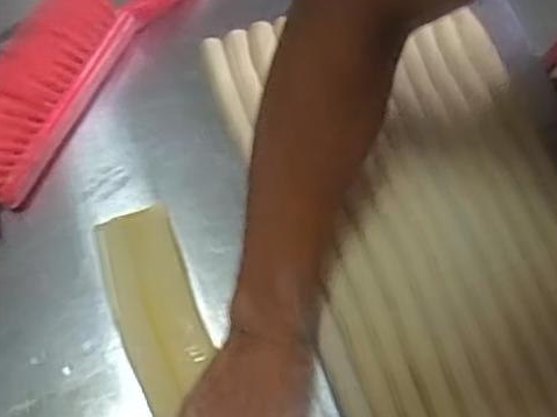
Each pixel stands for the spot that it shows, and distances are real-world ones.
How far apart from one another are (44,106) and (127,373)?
0.247m

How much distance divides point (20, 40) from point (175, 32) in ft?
0.495

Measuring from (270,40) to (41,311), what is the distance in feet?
1.054

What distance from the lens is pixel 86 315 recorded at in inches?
24.41

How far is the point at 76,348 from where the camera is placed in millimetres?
609

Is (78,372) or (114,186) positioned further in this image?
(114,186)

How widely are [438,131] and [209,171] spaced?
21.5 cm

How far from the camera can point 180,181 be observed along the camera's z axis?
66.8 cm

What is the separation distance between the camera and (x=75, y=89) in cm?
66.5

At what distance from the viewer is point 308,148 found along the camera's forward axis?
45.4cm

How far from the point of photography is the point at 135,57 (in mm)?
705

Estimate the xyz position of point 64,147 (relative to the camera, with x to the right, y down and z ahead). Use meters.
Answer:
(-0.191, -0.055, 0.659)

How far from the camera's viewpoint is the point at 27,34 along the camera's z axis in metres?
0.666

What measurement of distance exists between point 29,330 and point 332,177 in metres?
0.306

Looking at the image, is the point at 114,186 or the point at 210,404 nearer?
the point at 210,404

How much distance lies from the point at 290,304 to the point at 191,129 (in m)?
0.243

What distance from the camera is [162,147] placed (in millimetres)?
683

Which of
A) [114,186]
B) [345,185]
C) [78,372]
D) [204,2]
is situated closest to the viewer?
[345,185]

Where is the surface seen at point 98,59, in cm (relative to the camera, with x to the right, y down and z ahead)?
(-16.5, -13.7, 67.7)

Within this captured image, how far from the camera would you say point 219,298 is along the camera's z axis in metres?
0.627

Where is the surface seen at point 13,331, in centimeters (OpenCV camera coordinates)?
(-22.0, 10.2, 61.6)

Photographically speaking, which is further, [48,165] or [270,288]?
[48,165]

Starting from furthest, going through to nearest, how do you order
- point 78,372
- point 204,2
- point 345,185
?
1. point 204,2
2. point 78,372
3. point 345,185
